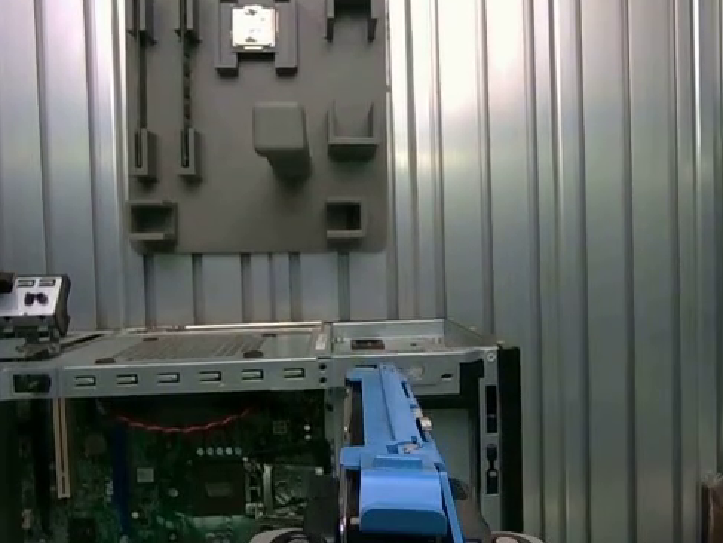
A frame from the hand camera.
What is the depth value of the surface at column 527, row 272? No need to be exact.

Roughly 49 cm from the viewpoint.

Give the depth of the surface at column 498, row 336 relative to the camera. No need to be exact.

Maybe 49 cm.

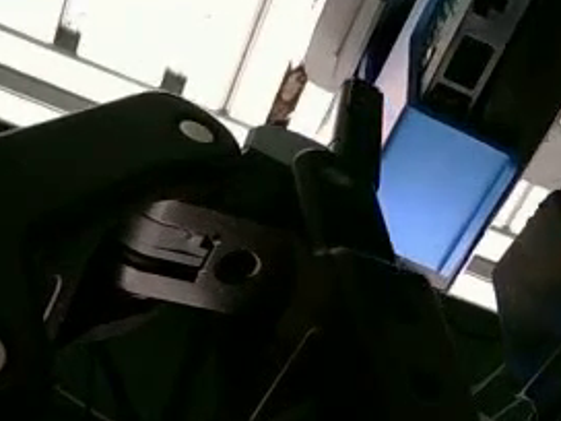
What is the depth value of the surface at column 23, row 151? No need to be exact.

Roughly 9 cm from the viewpoint.

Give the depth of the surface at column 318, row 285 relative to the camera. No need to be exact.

Maybe 10 cm.

